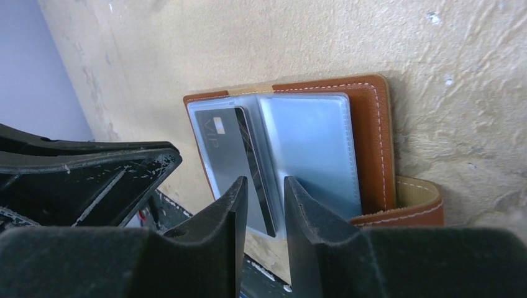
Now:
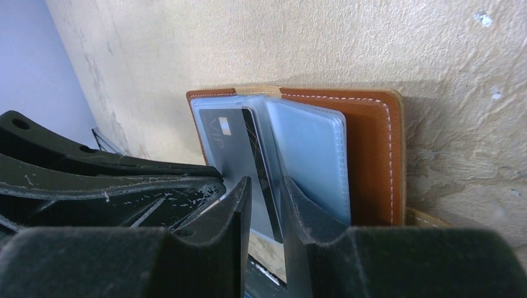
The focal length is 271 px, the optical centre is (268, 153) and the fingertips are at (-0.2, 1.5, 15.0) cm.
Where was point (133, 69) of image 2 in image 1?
[131, 79]
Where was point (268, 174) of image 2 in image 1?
[260, 168]
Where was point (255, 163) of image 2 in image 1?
[247, 159]
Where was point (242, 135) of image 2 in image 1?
[235, 133]
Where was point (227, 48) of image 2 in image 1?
[221, 53]
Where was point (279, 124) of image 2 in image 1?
[273, 118]
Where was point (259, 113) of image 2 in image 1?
[251, 111]
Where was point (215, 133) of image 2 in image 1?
[210, 133]
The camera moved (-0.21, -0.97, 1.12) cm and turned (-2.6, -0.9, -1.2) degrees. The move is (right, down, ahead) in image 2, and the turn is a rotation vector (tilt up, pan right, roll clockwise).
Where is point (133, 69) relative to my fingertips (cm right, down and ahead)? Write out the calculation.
In image 1: (131, 79)
Lens distortion: small
With the camera's turn undone = (131, 79) rotated by (2.6, 0.9, 1.2) degrees = (136, 63)
Parallax in y = 63 - 69 = -6 px, too small to triangulate
Estimated depth: about 28.1 cm
Right of the camera: about -14.2 cm
Down from the camera: about -8.8 cm
From the fingertips = (right, down, depth) - fingertips = (-14.2, -8.8, 28.1) - (-0.2, 1.5, 15.0) = (-14.0, -10.3, 13.1) cm
Between the fingers? no
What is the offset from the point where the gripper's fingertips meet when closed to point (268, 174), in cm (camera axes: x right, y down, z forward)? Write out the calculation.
In image 1: (260, 168)
Lens distortion: small
With the camera's turn undone = (260, 168) rotated by (2.6, 0.9, 1.2) degrees = (264, 156)
Parallax in y = 156 - 174 = -18 px
Pixels from centre = 156 - 153 = 3 px
Depth = (focal length * move down - pixels from centre * move ahead) / parallax = (271 * (-0.97) - 3 * 1.12) / (-18) = (-262.87 - 3.36) / (-18) = -266.23 / (-18) = 14.8 cm
Right of the camera = (x - centre x) * depth / focal length = (268 - 268) * 14.8 / 271 = 0.0 cm
Down from the camera = (y - centre y) * depth / focal length = (174 - 153) * 14.8 / 271 = 1.1 cm
From the fingertips = (right, down, depth) - fingertips = (0.0, 1.1, 14.8) - (-0.2, 1.5, 15.0) = (0.2, -0.4, -0.2) cm
Between the fingers? yes
